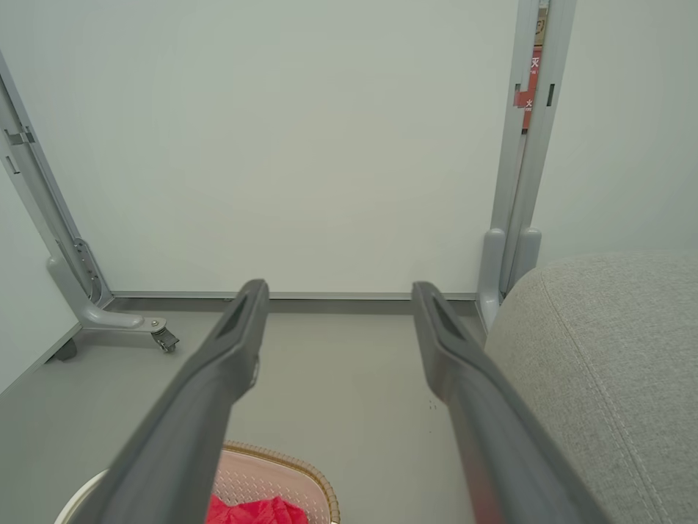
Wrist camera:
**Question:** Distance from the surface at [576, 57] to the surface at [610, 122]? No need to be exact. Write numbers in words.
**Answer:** one hundred twenty-seven millimetres

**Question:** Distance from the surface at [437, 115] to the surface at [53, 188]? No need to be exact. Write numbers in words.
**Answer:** eight hundred thirty-eight millimetres

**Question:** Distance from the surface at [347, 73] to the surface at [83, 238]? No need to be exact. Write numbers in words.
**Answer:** seven hundred thirty-seven millimetres

